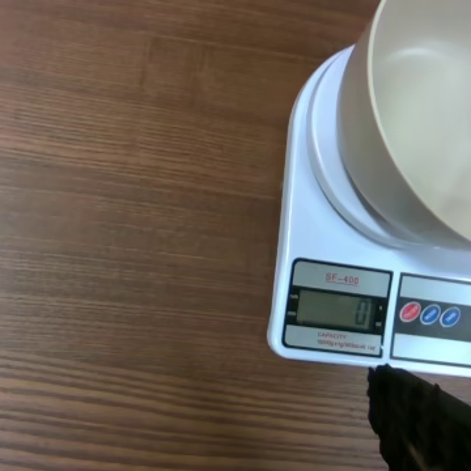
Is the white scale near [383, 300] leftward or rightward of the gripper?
Looks like right.
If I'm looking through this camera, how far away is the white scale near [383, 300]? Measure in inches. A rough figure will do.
Depth: 11 inches.
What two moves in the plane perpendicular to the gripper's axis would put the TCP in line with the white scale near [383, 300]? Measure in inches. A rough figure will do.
It's 5 inches right and 3 inches down.
